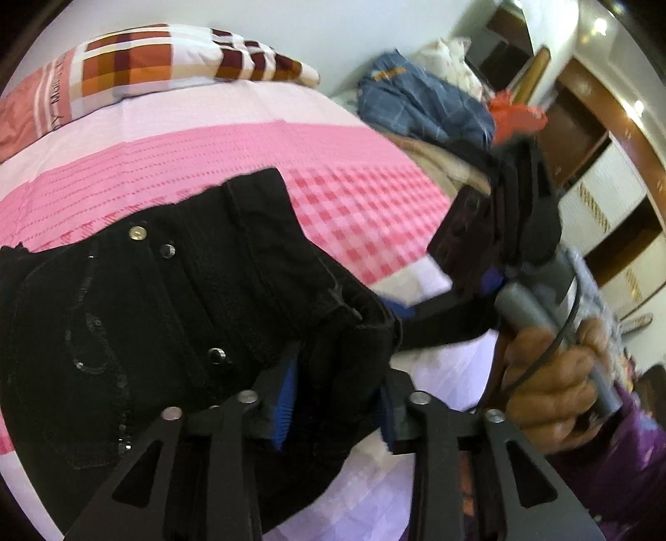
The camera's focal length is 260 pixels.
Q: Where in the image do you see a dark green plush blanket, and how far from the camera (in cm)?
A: I don't see the dark green plush blanket anywhere in the frame.
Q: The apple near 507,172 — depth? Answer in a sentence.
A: I can't find the apple in this picture.
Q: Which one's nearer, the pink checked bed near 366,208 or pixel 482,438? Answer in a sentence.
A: Pretty sure it's pixel 482,438.
